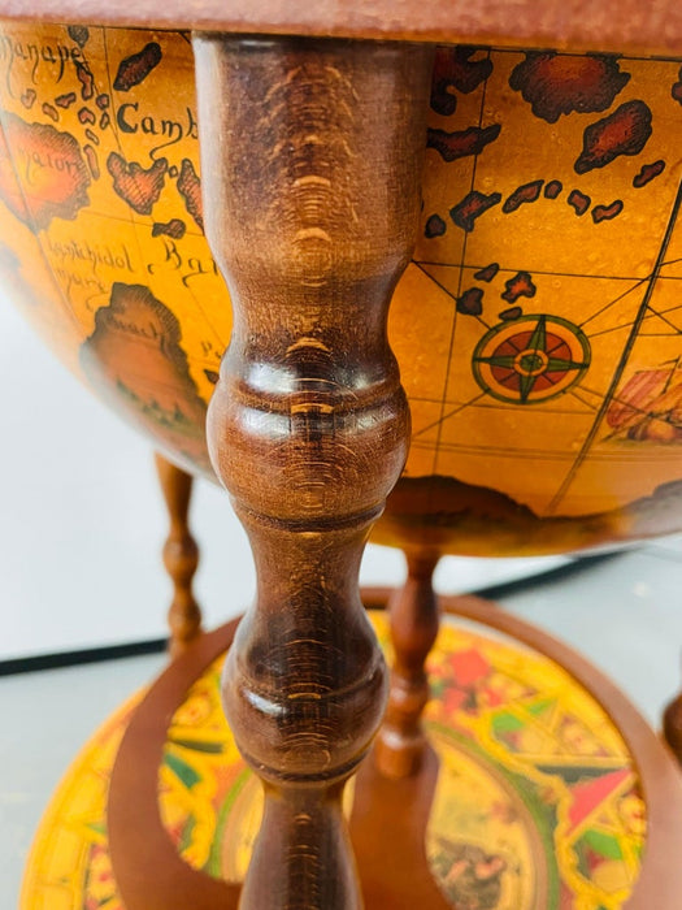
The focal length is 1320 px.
The direct distance between the spot at pixel (x=529, y=87) and the carved wooden spindle @ (x=408, y=668) works out to 0.559 metres.
In this photo, of the spot at pixel (x=279, y=598) and the carved wooden spindle @ (x=408, y=668), the more distant one is the carved wooden spindle @ (x=408, y=668).
Subtracting the depth of the spot at pixel (x=633, y=306) from that of the spot at pixel (x=511, y=757) gives 0.589 metres.
As the crow flies, the spot at pixel (x=633, y=306) to the spot at pixel (x=279, y=598) is 0.173 metres.
The spot at pixel (x=529, y=87) lies at roughly 0.456 metres from the camera.
